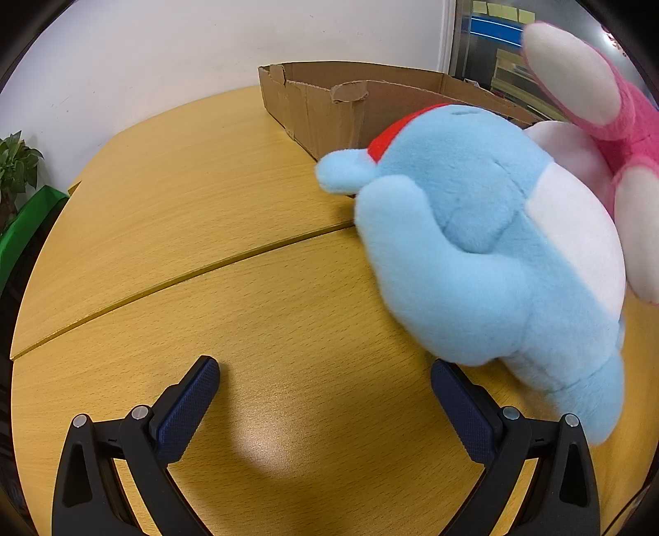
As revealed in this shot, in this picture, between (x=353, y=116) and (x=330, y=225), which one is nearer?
(x=353, y=116)

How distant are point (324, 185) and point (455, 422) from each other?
12.9cm

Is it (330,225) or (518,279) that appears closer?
(518,279)

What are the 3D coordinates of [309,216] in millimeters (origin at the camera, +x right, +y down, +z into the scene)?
(-12, -49, 178)

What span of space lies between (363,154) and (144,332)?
0.160 m

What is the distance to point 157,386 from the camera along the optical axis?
10.4 cm

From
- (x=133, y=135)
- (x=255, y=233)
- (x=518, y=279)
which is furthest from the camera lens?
(x=133, y=135)

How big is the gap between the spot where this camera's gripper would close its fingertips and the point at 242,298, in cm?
5.4

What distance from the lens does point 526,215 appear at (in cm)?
6.6

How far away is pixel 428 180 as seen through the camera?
0.089 m

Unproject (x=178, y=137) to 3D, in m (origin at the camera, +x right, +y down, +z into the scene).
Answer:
(-0.243, -0.242, 0.316)

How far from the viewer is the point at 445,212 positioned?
8.6cm

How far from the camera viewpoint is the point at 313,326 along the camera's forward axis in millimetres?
128

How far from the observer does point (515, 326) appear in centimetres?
6.3

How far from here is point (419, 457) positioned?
0.088 meters

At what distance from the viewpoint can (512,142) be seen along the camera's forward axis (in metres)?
0.071

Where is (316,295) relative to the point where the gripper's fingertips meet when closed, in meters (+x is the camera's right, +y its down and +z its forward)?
(-0.005, -0.029, 0.009)

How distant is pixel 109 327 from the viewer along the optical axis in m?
0.122

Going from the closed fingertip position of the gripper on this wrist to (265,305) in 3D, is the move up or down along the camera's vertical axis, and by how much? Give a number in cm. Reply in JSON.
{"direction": "up", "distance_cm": 2.3}

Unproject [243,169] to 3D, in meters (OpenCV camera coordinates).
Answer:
(-0.082, -0.114, 0.224)

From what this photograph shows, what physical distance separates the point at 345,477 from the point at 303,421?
0.105 feet

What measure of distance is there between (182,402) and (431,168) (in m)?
0.129

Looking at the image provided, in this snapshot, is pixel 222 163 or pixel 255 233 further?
pixel 222 163

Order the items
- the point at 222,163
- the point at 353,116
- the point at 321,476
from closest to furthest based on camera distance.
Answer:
the point at 321,476
the point at 353,116
the point at 222,163

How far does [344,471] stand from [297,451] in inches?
0.89

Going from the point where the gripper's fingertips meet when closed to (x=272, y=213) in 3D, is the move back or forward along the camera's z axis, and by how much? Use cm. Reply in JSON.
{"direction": "forward", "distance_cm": 5.0}

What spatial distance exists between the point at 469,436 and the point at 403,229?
0.077 meters
